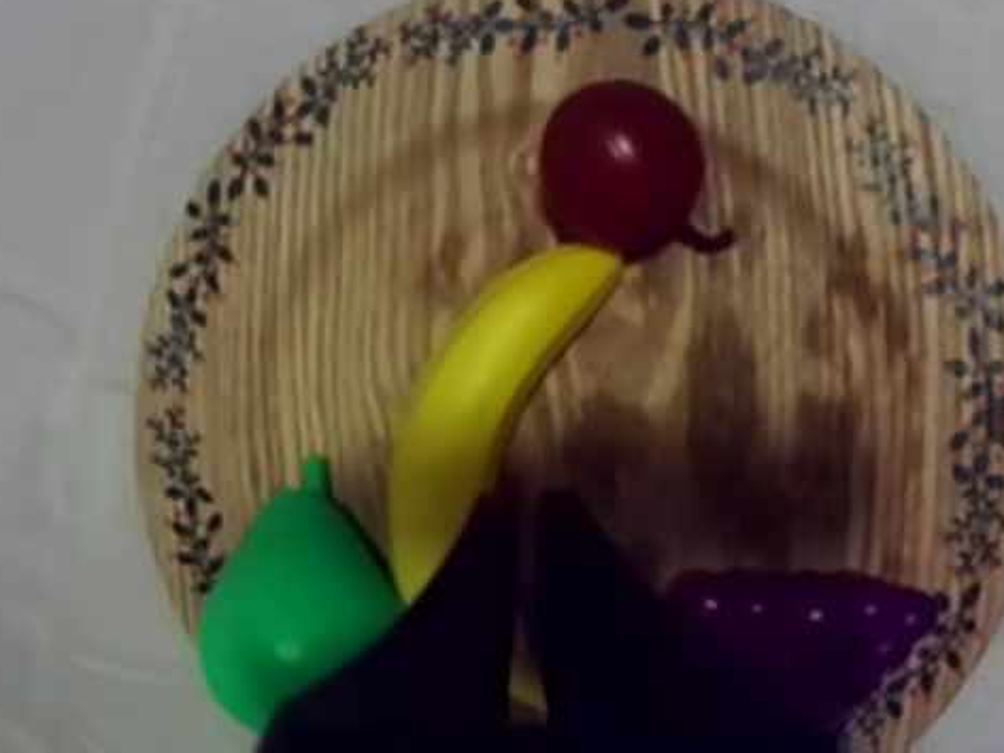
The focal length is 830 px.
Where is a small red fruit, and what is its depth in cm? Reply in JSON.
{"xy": [617, 164], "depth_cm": 23.2}
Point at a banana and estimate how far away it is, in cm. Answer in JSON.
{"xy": [475, 390], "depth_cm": 25.1}
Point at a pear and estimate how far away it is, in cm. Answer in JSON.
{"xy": [290, 622], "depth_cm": 24.1}
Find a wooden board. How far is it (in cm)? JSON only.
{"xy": [800, 358], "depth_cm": 26.1}
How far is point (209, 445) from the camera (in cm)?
30.1
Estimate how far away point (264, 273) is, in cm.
29.7
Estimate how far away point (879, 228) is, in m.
0.249
